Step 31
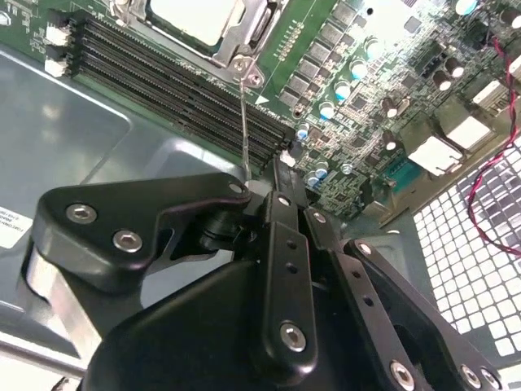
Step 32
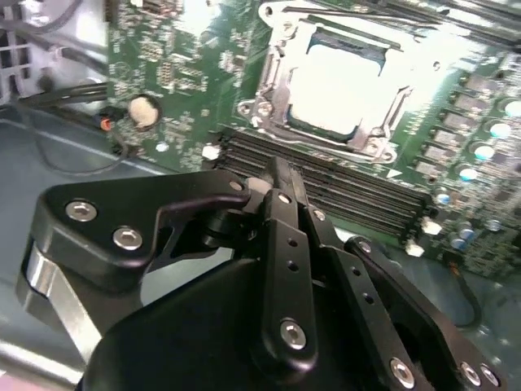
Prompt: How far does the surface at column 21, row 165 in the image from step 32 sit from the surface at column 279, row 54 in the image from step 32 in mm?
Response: 180 millimetres

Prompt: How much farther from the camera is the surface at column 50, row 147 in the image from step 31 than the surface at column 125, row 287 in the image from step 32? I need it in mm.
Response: 101 millimetres

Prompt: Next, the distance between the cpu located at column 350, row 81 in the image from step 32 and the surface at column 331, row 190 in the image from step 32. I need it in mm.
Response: 74 millimetres

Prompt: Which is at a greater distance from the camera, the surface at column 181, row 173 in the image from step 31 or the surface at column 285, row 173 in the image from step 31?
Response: The surface at column 181, row 173 in the image from step 31

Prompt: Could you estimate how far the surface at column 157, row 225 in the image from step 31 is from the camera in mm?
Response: 81 millimetres

